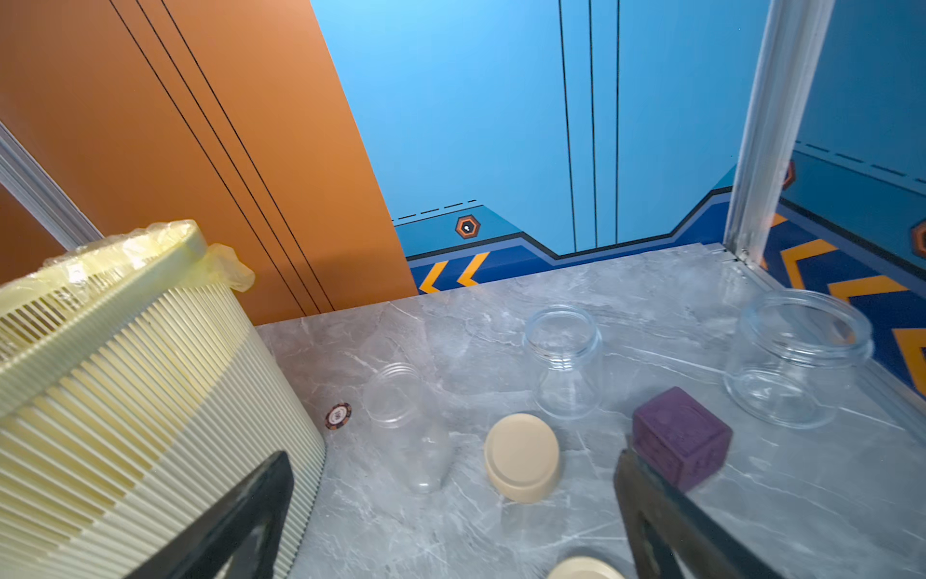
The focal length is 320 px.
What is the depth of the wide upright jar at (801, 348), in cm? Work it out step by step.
Actual size ≈ 12.6 cm
Edge pixels: (780, 425), (817, 293)
Apparent size = √((817 − 780)² + (425 − 293)²) = 137 px
Depth = focal length × actual size / apparent size = 320 × 12.6 / 137 = 29.4 cm
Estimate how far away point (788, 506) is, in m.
0.27
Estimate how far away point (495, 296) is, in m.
0.60
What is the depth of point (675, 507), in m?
0.07
